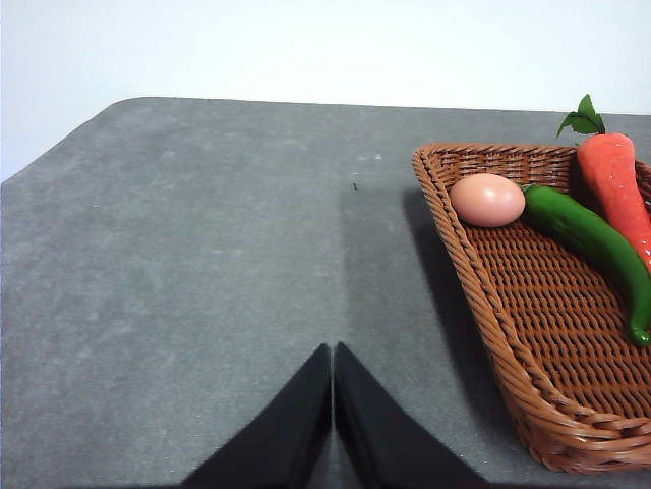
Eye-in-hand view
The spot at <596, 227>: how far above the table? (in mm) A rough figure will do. Approx. 41 mm.
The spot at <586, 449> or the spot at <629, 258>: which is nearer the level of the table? The spot at <629, 258>.
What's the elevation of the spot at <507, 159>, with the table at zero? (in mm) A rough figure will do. Approx. 53 mm.
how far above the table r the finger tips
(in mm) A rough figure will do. Approx. 129 mm.
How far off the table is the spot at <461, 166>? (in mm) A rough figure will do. Approx. 47 mm.
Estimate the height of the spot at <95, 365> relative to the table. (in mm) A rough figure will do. Approx. 0 mm.
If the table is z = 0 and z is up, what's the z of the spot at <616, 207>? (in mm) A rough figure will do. Approx. 50 mm.
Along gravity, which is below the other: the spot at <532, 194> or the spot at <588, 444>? The spot at <532, 194>.
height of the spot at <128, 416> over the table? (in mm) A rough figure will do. Approx. 0 mm.
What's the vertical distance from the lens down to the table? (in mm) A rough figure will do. Approx. 222 mm.
